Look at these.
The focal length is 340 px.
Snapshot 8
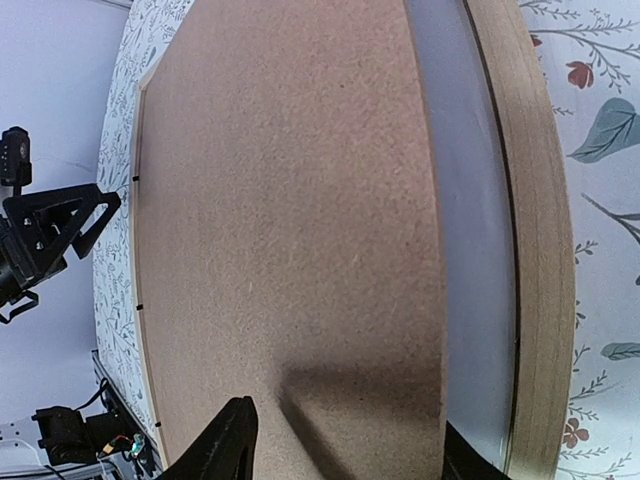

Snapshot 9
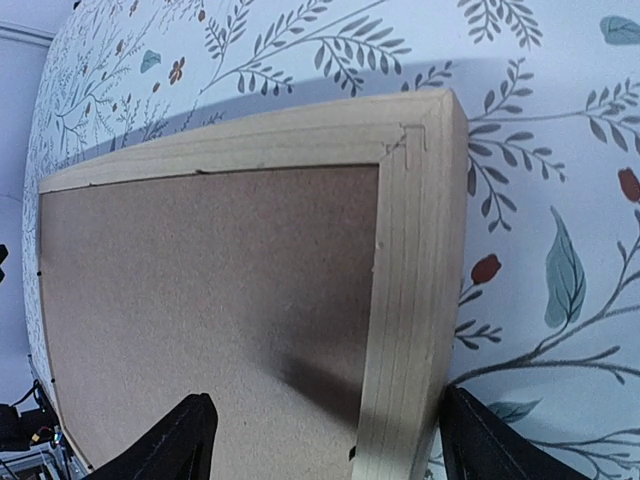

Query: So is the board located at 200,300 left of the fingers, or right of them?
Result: left
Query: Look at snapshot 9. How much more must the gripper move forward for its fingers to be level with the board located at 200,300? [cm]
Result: about 5.0 centimetres
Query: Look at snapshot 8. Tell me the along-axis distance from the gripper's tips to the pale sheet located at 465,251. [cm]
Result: about 4.1 centimetres
